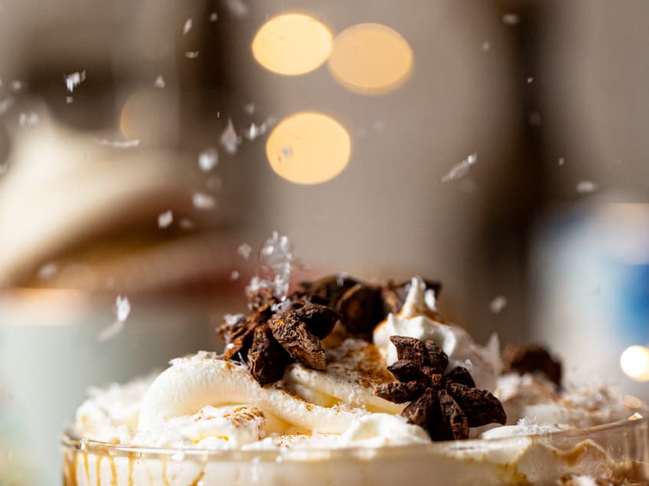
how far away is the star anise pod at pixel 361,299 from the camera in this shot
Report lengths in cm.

The camera is 38.0 centimetres from the star anise pod at pixel 361,299.

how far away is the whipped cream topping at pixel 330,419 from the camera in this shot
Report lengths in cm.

The camera is 35.2 centimetres from the whipped cream topping at pixel 330,419.

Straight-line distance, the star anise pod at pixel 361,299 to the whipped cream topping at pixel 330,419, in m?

It's about 0.036 metres.

